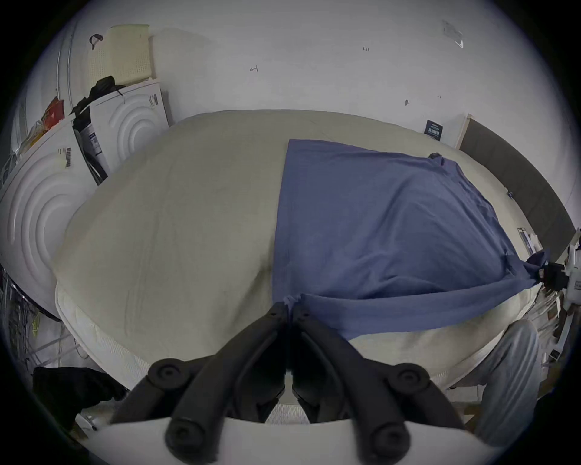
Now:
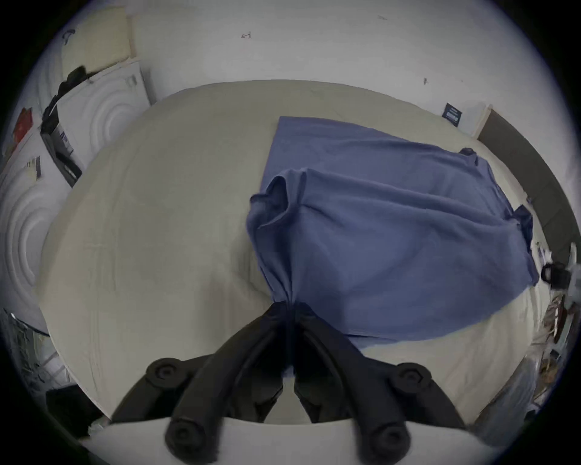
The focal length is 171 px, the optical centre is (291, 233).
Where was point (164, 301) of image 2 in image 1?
[222, 234]
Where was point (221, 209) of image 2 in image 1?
[259, 188]
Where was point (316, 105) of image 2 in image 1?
[313, 130]
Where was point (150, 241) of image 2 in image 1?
[208, 204]
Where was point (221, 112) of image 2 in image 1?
[243, 134]
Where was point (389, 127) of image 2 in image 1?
[368, 144]
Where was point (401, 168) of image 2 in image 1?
[374, 169]
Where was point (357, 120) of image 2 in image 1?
[343, 141]
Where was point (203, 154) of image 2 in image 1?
[238, 160]
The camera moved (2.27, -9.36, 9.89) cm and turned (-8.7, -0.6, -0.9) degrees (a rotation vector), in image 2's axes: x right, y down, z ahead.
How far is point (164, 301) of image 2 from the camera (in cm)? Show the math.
Match in image 1: (222, 234)
Lens distortion: too large to triangulate
Estimated depth ≈ 11.6 cm
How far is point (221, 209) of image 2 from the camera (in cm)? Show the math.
Match in image 1: (259, 188)
Lens distortion: small
Corrected for the turn = (259, 188) rotated by (8.7, 0.6, 0.9) degrees = (260, 158)
Shift in y = 158 - 209 = -51 px
Pixels from centre = 158 - 233 = -75 px
Depth = (focal length * move down - pixels from centre * move ahead) / shift = (171 * (-9.36) - (-75) * 9.89) / (-51) = (-1600.56 - (-741.75)) / (-51) = -858.81 / (-51) = 16.8 cm
